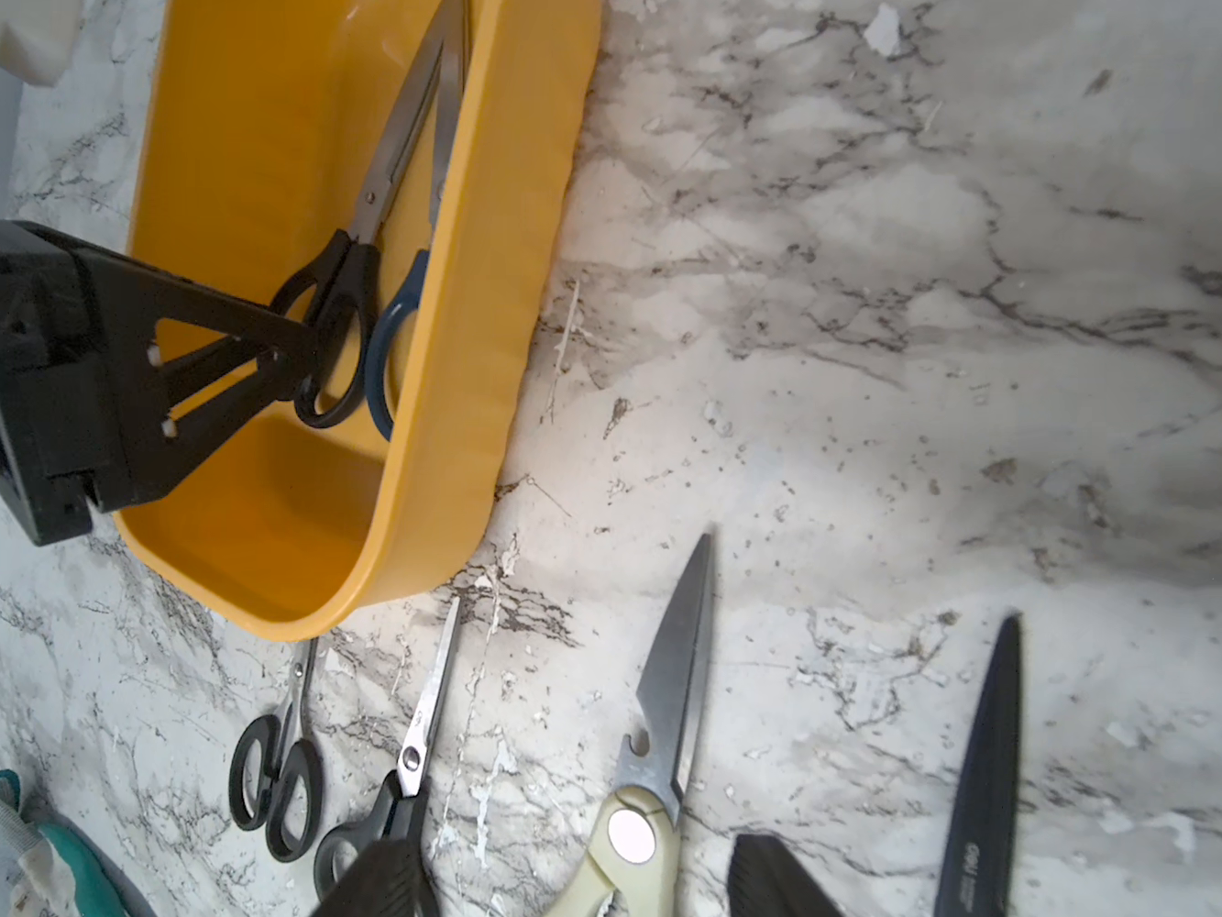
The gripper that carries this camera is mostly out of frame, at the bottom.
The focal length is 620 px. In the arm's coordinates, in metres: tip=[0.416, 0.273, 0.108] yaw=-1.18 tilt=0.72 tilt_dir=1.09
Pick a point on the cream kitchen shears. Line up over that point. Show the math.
Cream kitchen shears: at (621, 888)
Going straight down, the gripper lands at: (724, 734)
Gap right in the image ≈ -0.030 m
Gap up in the image ≈ -0.045 m
Image right, in the arm's axes = (cos(yaw), sin(yaw)) = (cos(-1.18), sin(-1.18)) = (0.381, -0.925)
Image up, in the arm's axes = (-sin(yaw), cos(yaw)) = (0.925, 0.381)
Move = gap right × image right + gap up × image up = -0.030 × (0.381, -0.925) + (-0.045) × (0.925, 0.381) = (-0.053, 0.011) m
Goal = tip + move = (0.416, 0.273) + (-0.053, 0.011) = (0.363, 0.284) m
Distance to move = √((-0.053)² + 0.011²) = 0.054 m
Lined up to begin with (within 0.02 m)? 0.054 ≥ 0.02, so no
